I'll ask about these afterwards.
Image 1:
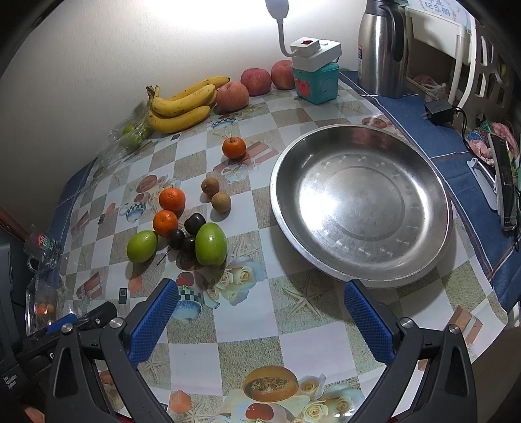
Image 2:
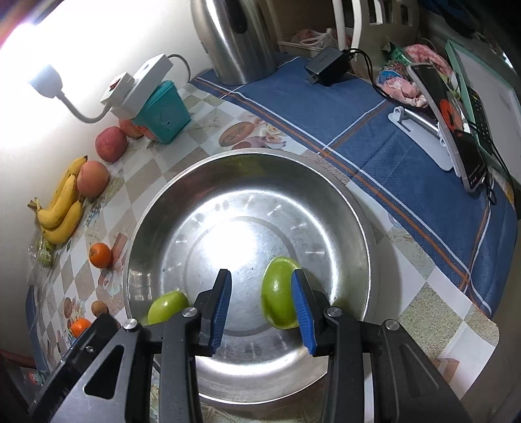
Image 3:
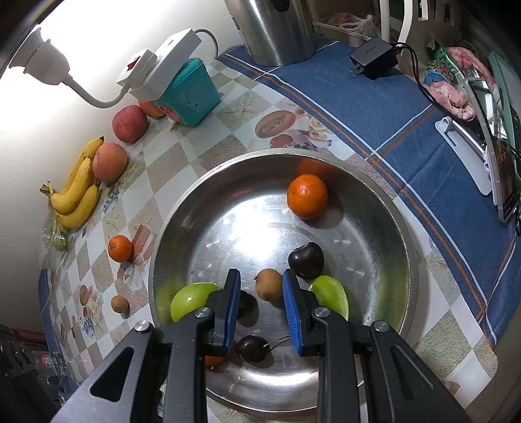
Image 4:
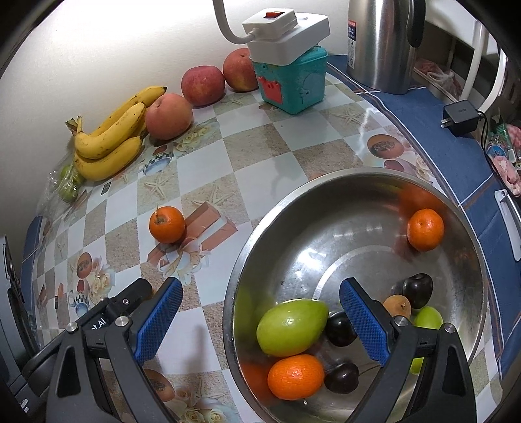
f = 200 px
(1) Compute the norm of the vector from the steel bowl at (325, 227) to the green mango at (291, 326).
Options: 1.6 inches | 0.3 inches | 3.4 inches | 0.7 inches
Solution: 3.4 inches
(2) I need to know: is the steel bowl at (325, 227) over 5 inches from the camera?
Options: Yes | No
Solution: Yes
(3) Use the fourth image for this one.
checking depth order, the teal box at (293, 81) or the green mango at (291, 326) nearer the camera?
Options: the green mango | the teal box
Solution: the green mango
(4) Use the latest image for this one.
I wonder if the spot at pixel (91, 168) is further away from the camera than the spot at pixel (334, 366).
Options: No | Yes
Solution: Yes
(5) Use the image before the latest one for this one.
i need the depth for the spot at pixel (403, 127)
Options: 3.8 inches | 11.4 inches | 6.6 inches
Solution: 6.6 inches
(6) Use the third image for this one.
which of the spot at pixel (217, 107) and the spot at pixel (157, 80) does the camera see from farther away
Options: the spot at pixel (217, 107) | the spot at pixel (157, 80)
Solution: the spot at pixel (217, 107)
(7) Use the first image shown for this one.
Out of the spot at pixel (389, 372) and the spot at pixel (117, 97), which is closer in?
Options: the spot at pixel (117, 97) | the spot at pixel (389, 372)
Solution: the spot at pixel (389, 372)
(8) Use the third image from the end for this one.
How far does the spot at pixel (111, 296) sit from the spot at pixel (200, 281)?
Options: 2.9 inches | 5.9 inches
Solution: 5.9 inches
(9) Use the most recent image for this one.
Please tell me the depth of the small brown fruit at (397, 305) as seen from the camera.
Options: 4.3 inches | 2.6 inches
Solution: 4.3 inches
